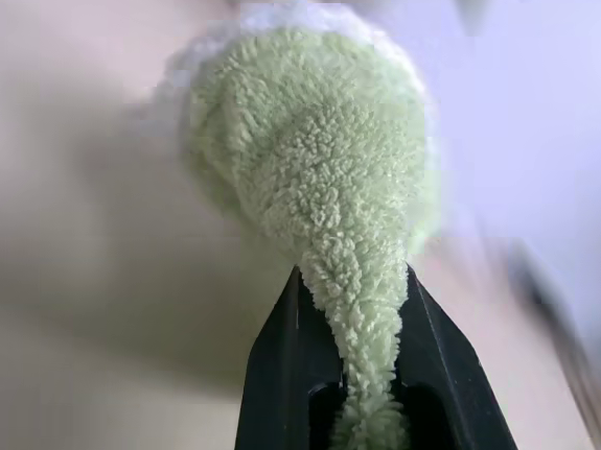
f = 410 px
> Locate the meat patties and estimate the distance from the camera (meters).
Not in frame.
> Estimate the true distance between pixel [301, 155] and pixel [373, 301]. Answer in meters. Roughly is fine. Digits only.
0.03
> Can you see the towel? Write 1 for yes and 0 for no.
1
